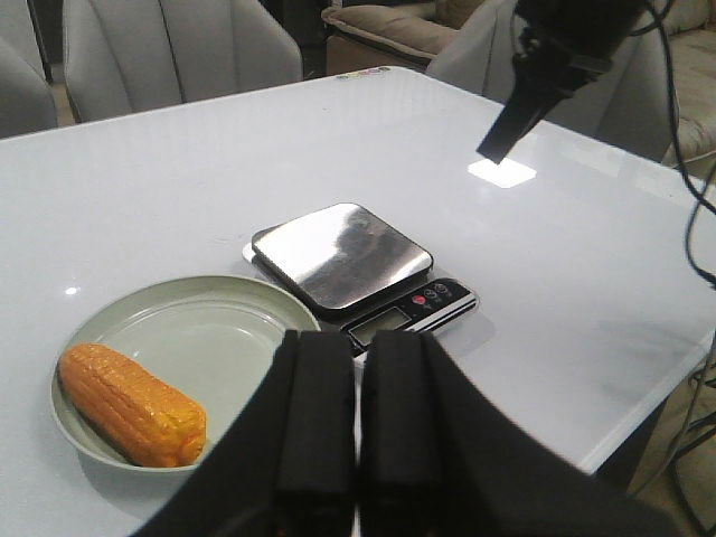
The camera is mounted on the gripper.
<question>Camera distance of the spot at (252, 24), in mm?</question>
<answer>1194 millimeters</answer>
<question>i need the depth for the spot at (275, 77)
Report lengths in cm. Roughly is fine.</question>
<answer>123 centimeters</answer>
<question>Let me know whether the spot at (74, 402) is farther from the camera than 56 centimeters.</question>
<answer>no</answer>
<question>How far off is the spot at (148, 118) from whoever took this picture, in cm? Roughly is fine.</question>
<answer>87 centimeters</answer>
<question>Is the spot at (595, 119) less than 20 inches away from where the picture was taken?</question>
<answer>no</answer>
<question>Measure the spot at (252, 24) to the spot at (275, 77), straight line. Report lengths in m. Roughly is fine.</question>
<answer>0.12 meters</answer>
